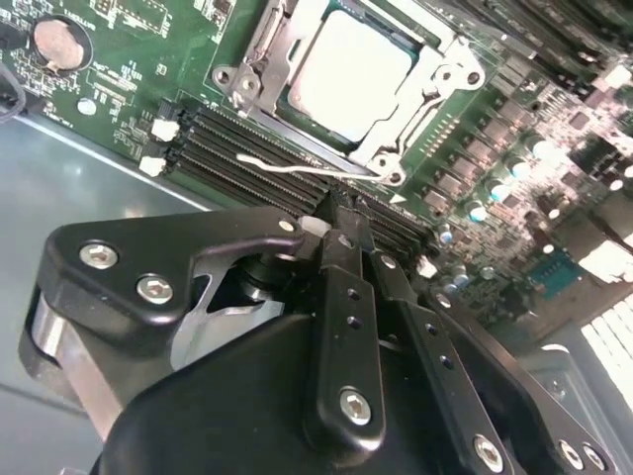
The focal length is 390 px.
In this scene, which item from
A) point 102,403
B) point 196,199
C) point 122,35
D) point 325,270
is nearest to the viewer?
point 102,403

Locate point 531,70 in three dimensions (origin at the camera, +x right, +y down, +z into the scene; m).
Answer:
(0.092, -0.070, 0.164)

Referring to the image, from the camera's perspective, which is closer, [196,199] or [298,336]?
[298,336]

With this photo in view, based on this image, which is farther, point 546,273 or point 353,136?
point 546,273

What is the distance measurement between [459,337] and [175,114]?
0.15 meters

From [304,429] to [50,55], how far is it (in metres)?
0.19

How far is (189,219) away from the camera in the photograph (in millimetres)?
92

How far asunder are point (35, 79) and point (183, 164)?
76 mm

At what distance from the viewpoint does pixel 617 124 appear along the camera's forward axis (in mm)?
175

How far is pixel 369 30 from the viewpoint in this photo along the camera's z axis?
15.3 cm

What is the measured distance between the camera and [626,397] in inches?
6.55

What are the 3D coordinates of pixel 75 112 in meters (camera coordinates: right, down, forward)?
(-0.116, -0.060, 0.188)

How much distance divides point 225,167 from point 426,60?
10.5 cm

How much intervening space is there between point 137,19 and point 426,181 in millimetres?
149

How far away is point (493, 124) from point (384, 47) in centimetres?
5.9

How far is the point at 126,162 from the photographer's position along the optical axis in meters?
0.20

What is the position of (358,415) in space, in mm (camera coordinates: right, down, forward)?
(7, 28, 61)

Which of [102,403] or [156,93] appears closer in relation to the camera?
[102,403]

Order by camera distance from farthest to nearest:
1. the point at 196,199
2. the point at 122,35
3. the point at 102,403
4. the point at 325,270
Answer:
the point at 196,199, the point at 122,35, the point at 325,270, the point at 102,403

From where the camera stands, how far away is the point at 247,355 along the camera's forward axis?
7.1 centimetres

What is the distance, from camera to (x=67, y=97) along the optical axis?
0.18m

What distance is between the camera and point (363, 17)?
15.4cm

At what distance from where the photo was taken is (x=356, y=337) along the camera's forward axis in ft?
0.26
